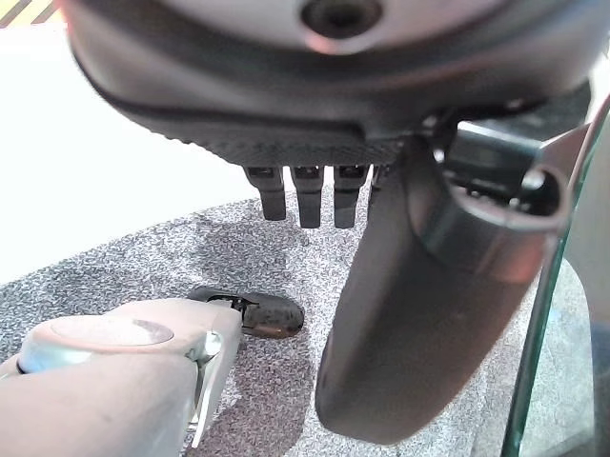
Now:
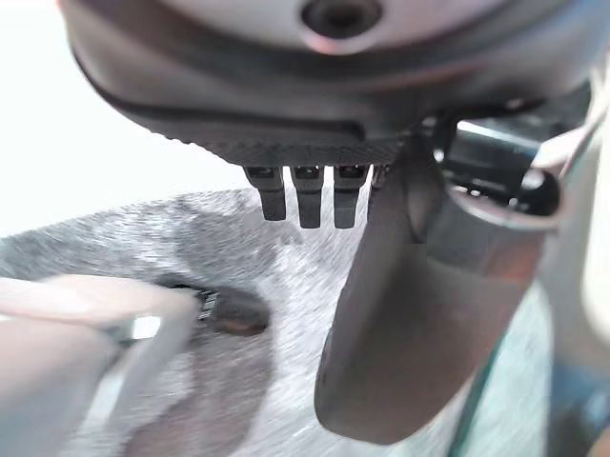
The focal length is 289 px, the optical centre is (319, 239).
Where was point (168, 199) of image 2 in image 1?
[190, 215]
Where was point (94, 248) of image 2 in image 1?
[128, 270]
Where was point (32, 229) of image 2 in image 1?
[67, 259]
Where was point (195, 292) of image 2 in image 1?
[230, 302]
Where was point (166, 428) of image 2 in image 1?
[216, 434]
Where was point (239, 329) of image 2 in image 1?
[274, 333]
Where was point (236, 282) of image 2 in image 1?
[265, 287]
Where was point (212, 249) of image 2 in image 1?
[238, 259]
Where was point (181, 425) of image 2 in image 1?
[230, 429]
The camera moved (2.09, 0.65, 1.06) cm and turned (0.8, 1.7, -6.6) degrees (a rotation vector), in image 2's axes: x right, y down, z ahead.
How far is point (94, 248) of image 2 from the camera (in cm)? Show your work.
Same point in image 1: (128, 270)
Lens distortion: small
Corrected for the turn = (128, 270) rotated by (-0.8, -1.7, 6.6) degrees = (113, 252)
Disparity in x = 113 - 94 = 19 px
Pixels from centre = 113 - 319 = -206 px
Depth = (focal length * move right - pixels from centre * move ahead) / disparity = (289 * 2.09 - (-206) * 1.06) / 19 = (604.01 - (-218.36)) / 19 = 822.37 / 19 = 43.3 cm
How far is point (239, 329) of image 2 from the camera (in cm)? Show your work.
Same point in image 1: (274, 333)
Lens distortion: small
Corrected for the turn = (274, 333) rotated by (-0.8, -1.7, 6.6) degrees = (254, 332)
Disparity in x = 254 - 239 = 15 px
Pixels from centre = 254 - 319 = -65 px
Depth = (focal length * move right - pixels from centre * move ahead) / disparity = (289 * 2.09 - (-65) * 1.06) / 15 = (604.01 - (-68.9)) / 15 = 672.91 / 15 = 44.9 cm
